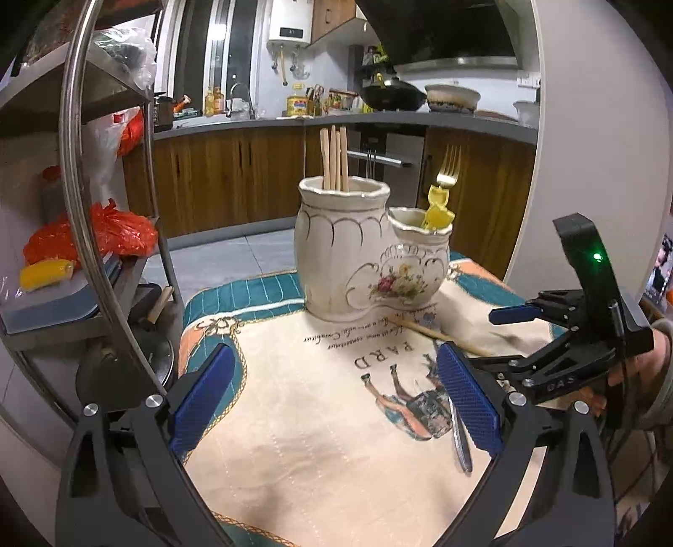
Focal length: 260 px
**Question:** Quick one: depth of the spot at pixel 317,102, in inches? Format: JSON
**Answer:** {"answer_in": 67.2}

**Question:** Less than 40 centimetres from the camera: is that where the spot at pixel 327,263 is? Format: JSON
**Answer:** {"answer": true}

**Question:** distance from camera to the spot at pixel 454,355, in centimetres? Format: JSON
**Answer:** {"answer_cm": 9.8}

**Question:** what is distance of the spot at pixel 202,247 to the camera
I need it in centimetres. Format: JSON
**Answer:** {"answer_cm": 154.8}

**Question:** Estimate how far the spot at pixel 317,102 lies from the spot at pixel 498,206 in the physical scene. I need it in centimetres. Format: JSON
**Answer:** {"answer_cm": 175.0}

